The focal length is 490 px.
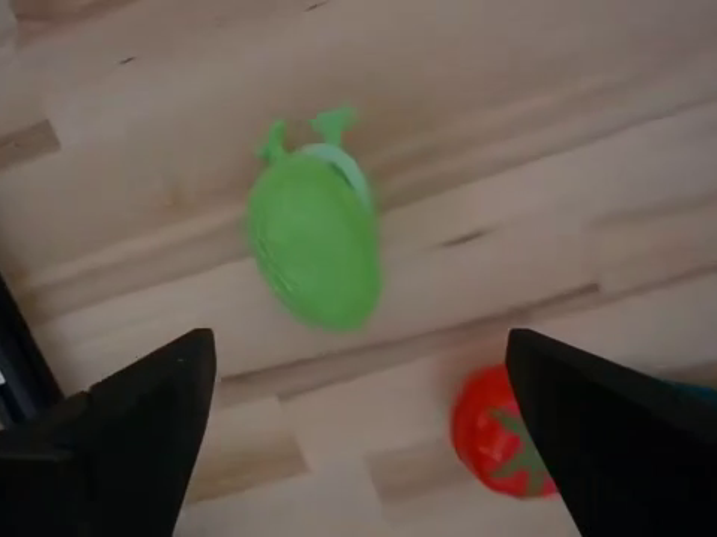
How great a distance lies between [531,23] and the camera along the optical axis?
0.197 m

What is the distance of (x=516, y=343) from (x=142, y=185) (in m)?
0.172

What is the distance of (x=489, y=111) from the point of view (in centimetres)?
20.4

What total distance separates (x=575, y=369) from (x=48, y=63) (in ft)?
0.737

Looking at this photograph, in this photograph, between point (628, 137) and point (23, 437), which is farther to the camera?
point (628, 137)

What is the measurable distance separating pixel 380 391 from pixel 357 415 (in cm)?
1.7

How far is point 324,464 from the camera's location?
0.797 feet

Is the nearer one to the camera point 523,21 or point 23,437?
point 23,437

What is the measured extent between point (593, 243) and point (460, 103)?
0.085 metres

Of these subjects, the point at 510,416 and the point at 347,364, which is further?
the point at 347,364

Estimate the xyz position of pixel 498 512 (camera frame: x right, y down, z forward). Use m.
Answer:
(0.071, 0.125, 0.252)

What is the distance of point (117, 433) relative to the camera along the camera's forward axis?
62mm

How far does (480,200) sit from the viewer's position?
21.3cm

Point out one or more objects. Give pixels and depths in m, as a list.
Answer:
- light green fruit [314, 246]: 0.176 m
- red tomato [504, 434]: 0.190 m

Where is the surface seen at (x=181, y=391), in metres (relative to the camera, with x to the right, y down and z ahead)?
(-0.031, 0.022, 0.083)

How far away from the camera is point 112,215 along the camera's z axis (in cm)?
20.9

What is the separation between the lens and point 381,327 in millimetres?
226

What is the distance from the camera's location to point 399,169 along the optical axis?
8.22 inches
